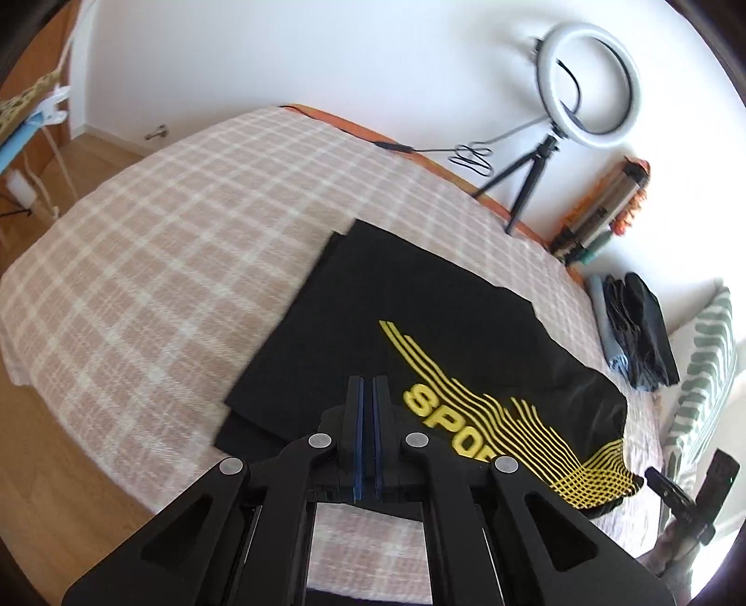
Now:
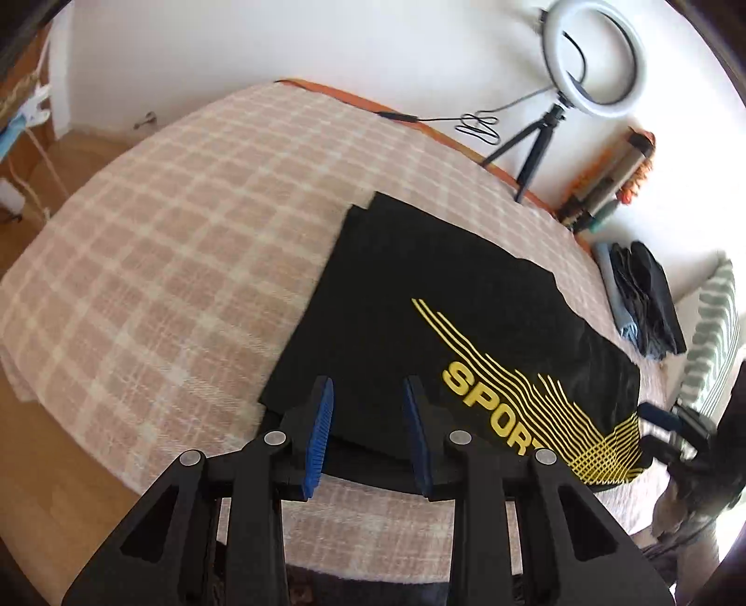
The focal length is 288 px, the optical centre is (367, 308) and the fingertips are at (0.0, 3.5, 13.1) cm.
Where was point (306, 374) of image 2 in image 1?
[269, 384]
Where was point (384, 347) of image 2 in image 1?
[347, 366]
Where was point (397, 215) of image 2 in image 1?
[375, 242]
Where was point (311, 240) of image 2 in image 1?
[291, 263]
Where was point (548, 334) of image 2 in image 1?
[524, 361]
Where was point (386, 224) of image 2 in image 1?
[363, 251]
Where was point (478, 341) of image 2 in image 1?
[445, 366]
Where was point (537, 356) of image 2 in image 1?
[511, 381]
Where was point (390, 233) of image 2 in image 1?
[365, 259]
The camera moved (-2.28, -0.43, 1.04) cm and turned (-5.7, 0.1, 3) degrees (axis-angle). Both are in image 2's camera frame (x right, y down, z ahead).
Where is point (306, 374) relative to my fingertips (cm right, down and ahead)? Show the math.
Match in image 1: (269, 384)
Lens distortion: too large to triangulate
Depth ~ 15.7 cm
Right of the camera ~ -3.5 cm
Down from the camera ~ 3.7 cm
From the fingertips = (right, down, depth) - fingertips = (-3.5, 3.7, 15.7) - (0.0, 3.5, 13.1) = (-3.5, 0.2, 2.6) cm
Between the fingers? no
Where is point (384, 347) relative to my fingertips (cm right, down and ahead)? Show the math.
Match in image 1: (347, 366)
Lens distortion: small
Corrected for the turn = (347, 366) rotated by (5.7, -0.1, -3) degrees = (349, 338)
Shift in x = 349 - 384 = -35 px
Pixels from centre = 349 - 367 = -18 px
Depth = (focal length * move right - pixels from centre * move ahead) / shift = (288 * (-2.28) - (-18) * 1.04) / (-35) = (-656.64 - (-18.72)) / (-35) = -637.92 / (-35) = 18.2 cm
Right of the camera = (x - centre x) * depth / focal length = (384 - 367) * 18.2 / 288 = 1.1 cm
Down from the camera = (y - centre y) * depth / focal length = (347 - 308) * 18.2 / 288 = 2.5 cm
From the fingertips = (right, down, depth) - fingertips = (1.1, 2.5, 18.2) - (0.0, 3.5, 13.1) = (1.1, -1.0, 5.1) cm
Between the fingers? no
